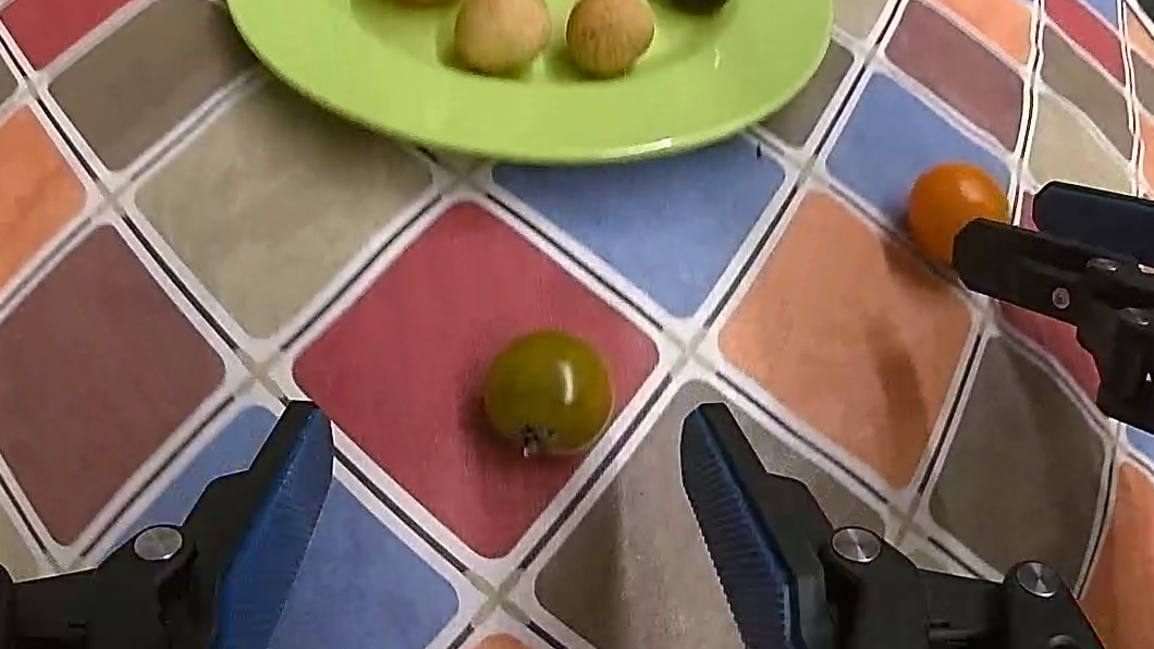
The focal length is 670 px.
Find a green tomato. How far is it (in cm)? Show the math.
Position in the image: (549, 391)
Edge pixels: (482, 392), (612, 392)
Span in pixels = 612 − 482 = 130 px
Actual span ≈ 2.7 cm
Depth = focal length × actual span ÷ span in pixels = 670 × 2.7 ÷ 130 = 13.9 cm
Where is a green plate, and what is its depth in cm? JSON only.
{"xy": [320, 15], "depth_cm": 19.8}
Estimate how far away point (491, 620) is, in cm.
12.8
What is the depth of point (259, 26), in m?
0.185
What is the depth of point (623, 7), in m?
0.185
